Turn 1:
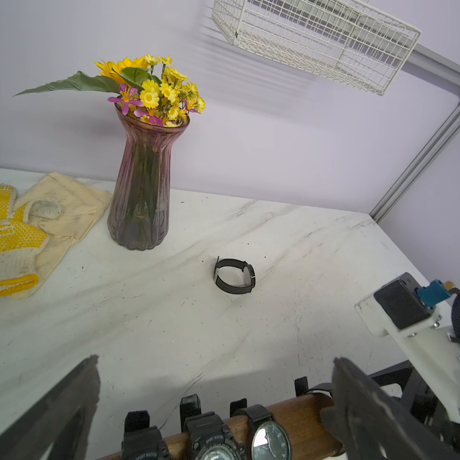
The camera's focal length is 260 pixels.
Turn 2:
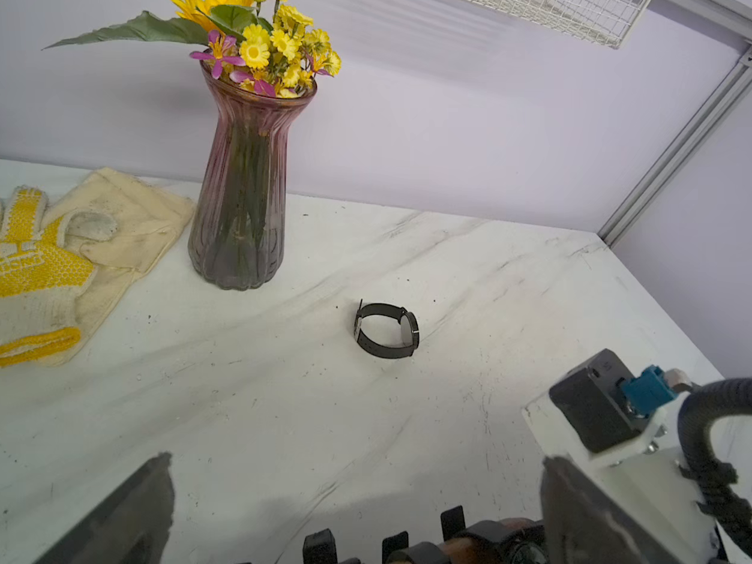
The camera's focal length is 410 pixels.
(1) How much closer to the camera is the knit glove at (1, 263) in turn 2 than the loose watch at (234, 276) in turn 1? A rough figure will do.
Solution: 124 mm.
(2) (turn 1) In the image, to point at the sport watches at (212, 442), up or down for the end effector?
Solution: Down.
